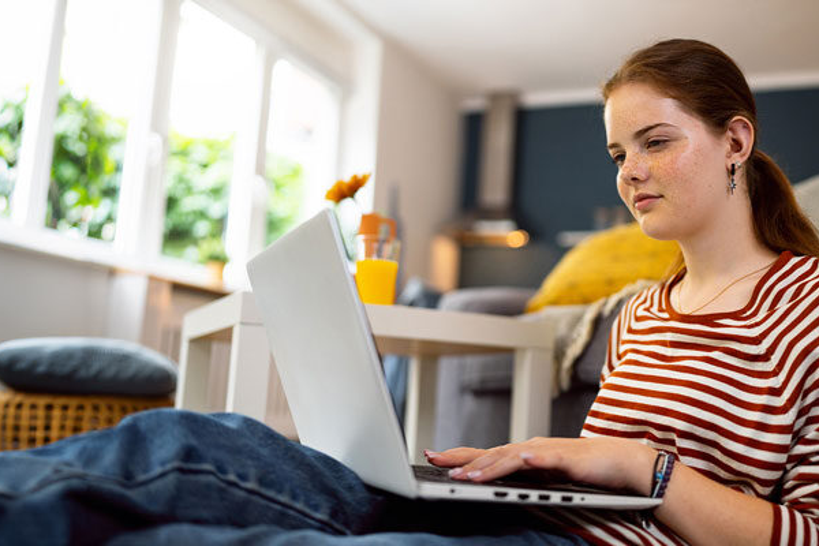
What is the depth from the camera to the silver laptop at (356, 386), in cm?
79.4
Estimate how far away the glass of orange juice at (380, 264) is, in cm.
162.4
